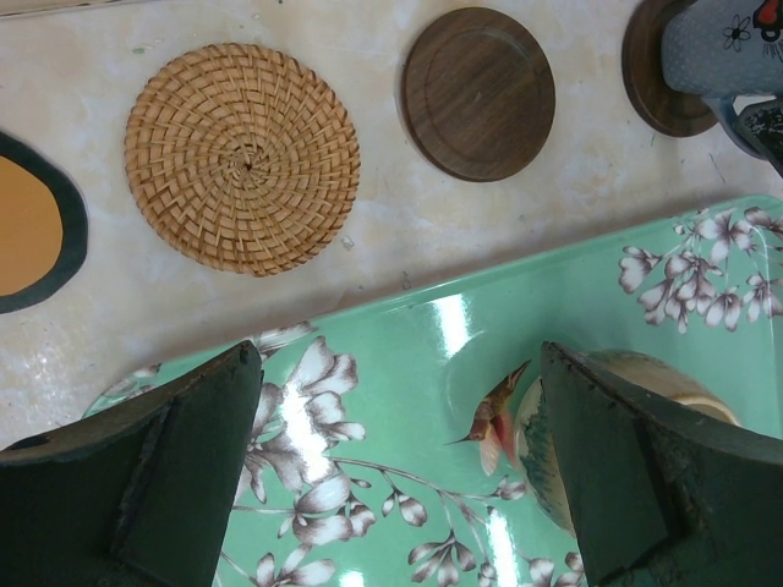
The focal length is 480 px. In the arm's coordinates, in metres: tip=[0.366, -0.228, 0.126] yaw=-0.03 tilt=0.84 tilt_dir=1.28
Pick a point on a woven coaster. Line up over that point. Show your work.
Woven coaster: pixel (242, 157)
Going straight down, the gripper lands at: (350, 320)
Offset right in the picture ~ -0.050 m
Offset up in the picture ~ 0.080 m
Picture right, in the arm's axes = (cos(yaw), sin(yaw)) = (cos(-0.03), sin(-0.03)) = (1.000, -0.030)
Picture up, in the arm's axes = (-sin(yaw), cos(yaw)) = (0.030, 1.000)
Move = offset right * picture right + offset up * picture up = -0.050 * (1.000, -0.030) + 0.080 * (0.030, 1.000) = (-0.048, 0.082) m
Goal = tip + move = (0.366, -0.228) + (-0.048, 0.082) = (0.318, -0.146) m
Distance to move = sqrt((-0.048)**2 + 0.082**2) = 0.095 m
Lined up already (within 0.02 m)? 0.095 >= 0.02, so no
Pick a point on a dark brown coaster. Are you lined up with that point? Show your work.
Dark brown coaster: pixel (653, 67)
Going straight down, the gripper lands at: (350, 320)
Offset right in the picture ~ 0.186 m
Offset up in the picture ~ 0.145 m
Picture right, in the arm's axes = (cos(yaw), sin(yaw)) = (cos(-0.03), sin(-0.03)) = (1.000, -0.030)
Picture up, in the arm's axes = (-sin(yaw), cos(yaw)) = (0.030, 1.000)
Move = offset right * picture right + offset up * picture up = 0.186 * (1.000, -0.030) + 0.145 * (0.030, 1.000) = (0.190, 0.139) m
Goal = tip + move = (0.366, -0.228) + (0.190, 0.139) = (0.556, -0.089) m
Distance to move = sqrt(0.190**2 + 0.139**2) = 0.235 m
Lined up (within 0.02 m)? 0.235 >= 0.02, so no
